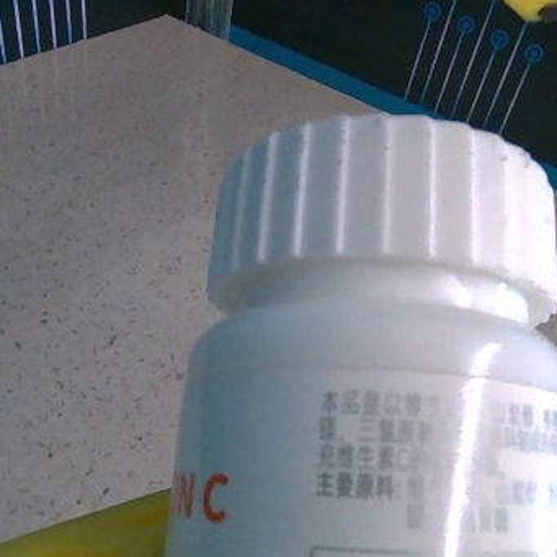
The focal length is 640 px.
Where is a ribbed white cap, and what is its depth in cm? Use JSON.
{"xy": [369, 188], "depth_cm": 6.1}
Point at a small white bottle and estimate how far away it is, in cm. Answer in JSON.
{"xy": [373, 523], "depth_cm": 5.2}
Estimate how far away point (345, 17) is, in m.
0.680
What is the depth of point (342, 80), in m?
0.705
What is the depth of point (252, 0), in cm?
71.9
